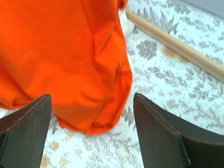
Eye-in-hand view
1. I wonder if the surface at (157, 135) is further away from the camera than the surface at (118, 91). Return a boolean.
false
2. Depth estimate for the surface at (138, 61), please. (Unit: inches)
21.0
3. Give me the depth of the surface at (134, 41). (Unit: inches)
22.1
